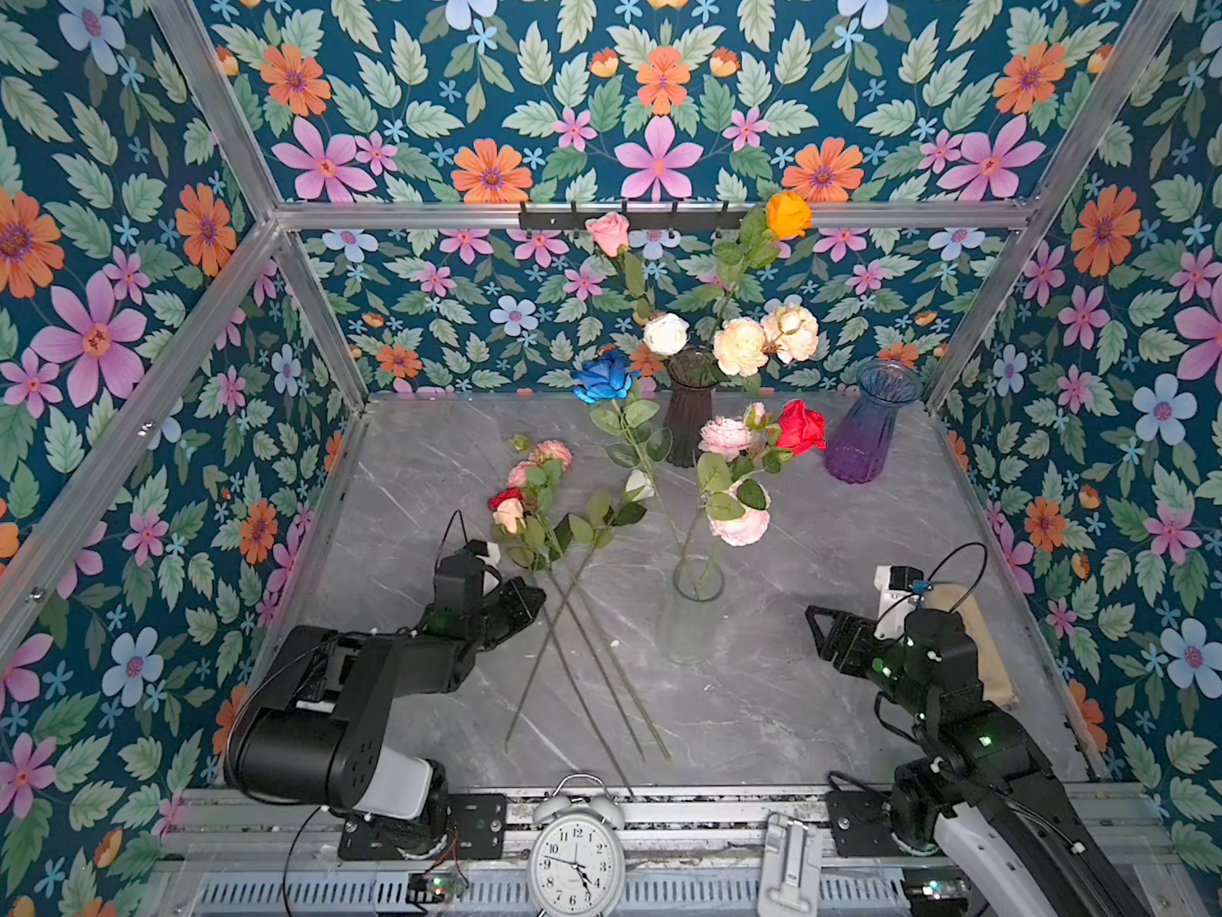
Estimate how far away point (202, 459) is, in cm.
81.5
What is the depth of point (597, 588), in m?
0.963
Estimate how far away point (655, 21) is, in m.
0.753
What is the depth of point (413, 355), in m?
1.186
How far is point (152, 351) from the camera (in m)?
0.731
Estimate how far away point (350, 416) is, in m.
1.245
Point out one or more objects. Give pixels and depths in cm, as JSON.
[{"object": "pink double carnation stem", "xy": [736, 506], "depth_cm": 64.0}, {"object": "clear glass cup", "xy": [697, 588], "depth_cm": 79.2}, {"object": "dark pink ribbed glass vase", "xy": [689, 374], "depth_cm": 93.0}, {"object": "yellow rose stem", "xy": [787, 213], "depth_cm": 86.1}, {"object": "cream double-bloom flower stem", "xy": [743, 345], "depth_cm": 77.6}, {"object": "pink rose stem", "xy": [609, 231], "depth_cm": 84.5}]
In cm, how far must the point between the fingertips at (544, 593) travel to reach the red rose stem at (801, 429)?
51.4
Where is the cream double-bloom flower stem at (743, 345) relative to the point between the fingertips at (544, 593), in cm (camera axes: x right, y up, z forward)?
27.6, 35.8, -16.3
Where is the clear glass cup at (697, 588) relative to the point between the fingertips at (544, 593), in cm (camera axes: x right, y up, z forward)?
21.9, 4.2, -14.6
